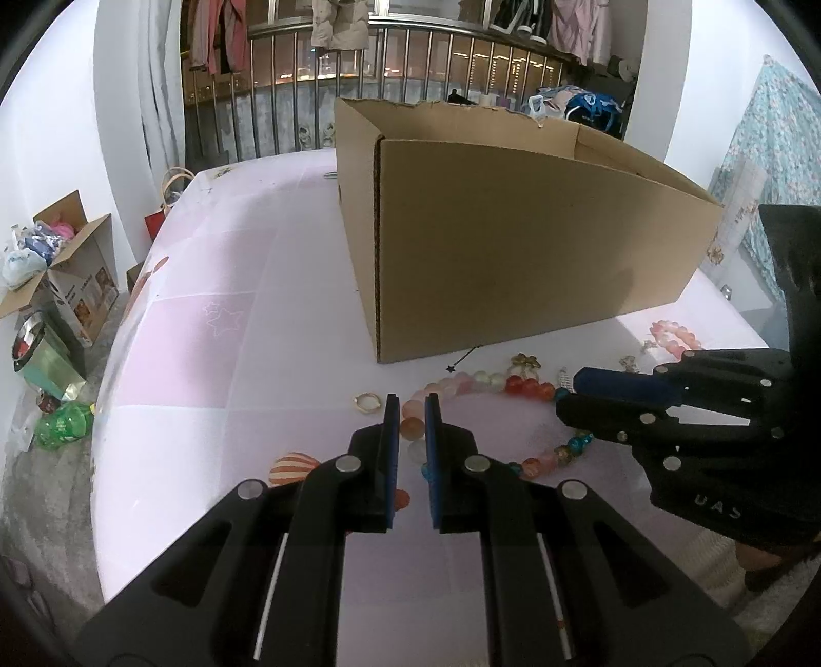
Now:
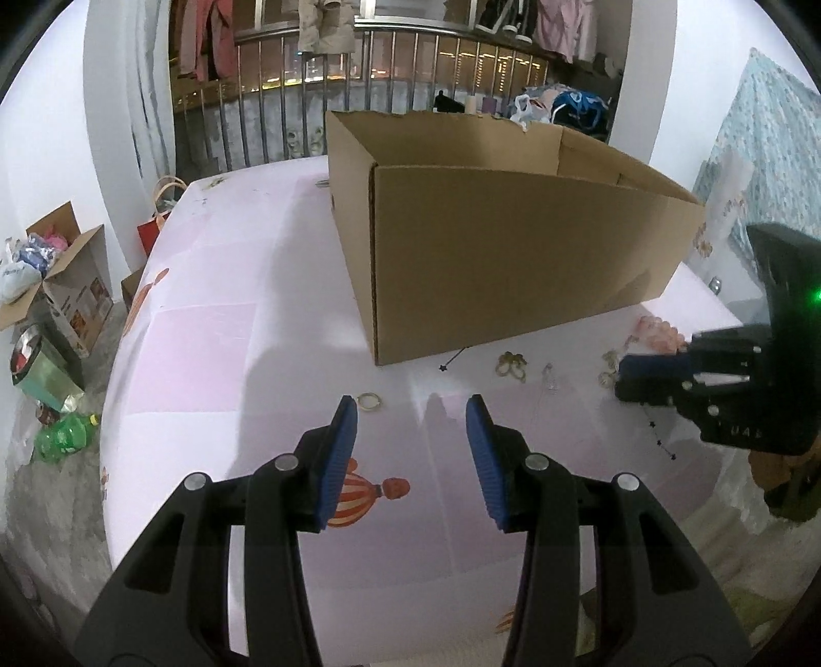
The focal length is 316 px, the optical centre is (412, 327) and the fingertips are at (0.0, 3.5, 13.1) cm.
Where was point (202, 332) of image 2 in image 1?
[197, 322]
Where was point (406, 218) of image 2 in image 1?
[418, 196]
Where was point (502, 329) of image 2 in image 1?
[514, 329]
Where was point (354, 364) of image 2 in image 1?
[355, 360]
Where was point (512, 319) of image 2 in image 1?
[525, 318]
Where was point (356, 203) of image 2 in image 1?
[362, 188]
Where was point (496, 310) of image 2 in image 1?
[512, 307]
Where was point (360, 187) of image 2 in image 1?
[366, 168]
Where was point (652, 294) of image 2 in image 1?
[668, 299]
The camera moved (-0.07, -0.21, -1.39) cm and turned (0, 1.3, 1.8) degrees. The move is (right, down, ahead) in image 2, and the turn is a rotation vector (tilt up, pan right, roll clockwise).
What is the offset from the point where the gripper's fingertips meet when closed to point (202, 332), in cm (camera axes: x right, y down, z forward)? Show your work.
Match in image 1: (197, 322)
Lens distortion: too large to triangulate
Depth ~ 18.8 cm
Right of the camera ~ -14.9 cm
Down from the camera ~ 0.3 cm
Offset = (right, down, depth) - fingertips = (-14.9, 0.3, 18.8) - (0.0, 3.5, 13.1) = (-14.9, -3.2, 5.7) cm
Between the fingers? no
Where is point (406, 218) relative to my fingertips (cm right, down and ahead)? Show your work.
Match in image 1: (418, 196)
Lens distortion: too large to triangulate
Depth ~ 11.7 cm
Right of the camera ~ -0.2 cm
Down from the camera ~ -4.2 cm
Offset = (right, down, depth) - fingertips = (-0.2, -4.2, 11.7) - (0.0, 3.5, 13.1) = (-0.2, -7.7, -1.4) cm
Between the fingers? no
